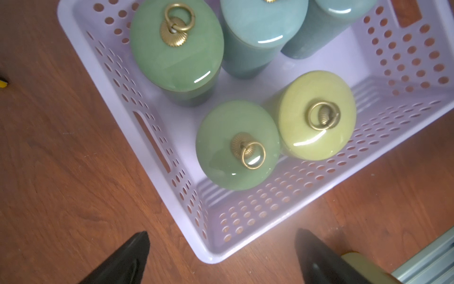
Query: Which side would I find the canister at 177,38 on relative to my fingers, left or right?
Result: Left
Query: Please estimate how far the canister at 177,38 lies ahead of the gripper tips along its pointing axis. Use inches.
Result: 3.5 in
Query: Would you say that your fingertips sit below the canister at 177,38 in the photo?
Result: Yes
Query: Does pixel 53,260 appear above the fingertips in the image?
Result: No
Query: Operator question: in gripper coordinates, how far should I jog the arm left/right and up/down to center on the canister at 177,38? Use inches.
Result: 1.5 in to the left, 4.0 in up
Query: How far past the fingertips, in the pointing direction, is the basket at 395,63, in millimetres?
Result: 175 mm
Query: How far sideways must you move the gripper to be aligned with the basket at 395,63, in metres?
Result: 0.231 m to the right
